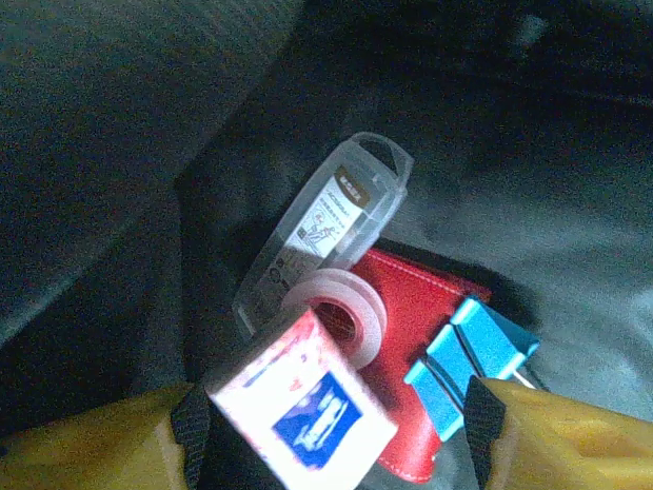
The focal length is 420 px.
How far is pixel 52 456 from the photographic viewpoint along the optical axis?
63 millimetres

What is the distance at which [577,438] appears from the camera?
7.0cm

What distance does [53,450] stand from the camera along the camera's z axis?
0.210 feet

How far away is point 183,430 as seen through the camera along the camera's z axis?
0.080m

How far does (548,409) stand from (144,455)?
0.068 metres

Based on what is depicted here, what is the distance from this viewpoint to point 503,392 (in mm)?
80

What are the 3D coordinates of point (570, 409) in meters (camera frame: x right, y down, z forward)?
(0.043, 0.029, 0.072)

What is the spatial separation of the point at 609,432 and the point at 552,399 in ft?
0.033

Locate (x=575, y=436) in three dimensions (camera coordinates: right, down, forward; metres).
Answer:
(0.042, 0.032, 0.070)

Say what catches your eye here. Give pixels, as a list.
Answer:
- clear plastic case [327, 218]
- red pouch [427, 308]
- tape roll [337, 313]

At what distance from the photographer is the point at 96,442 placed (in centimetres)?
6.7

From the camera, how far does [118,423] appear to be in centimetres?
7.1

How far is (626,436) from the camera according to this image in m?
0.064
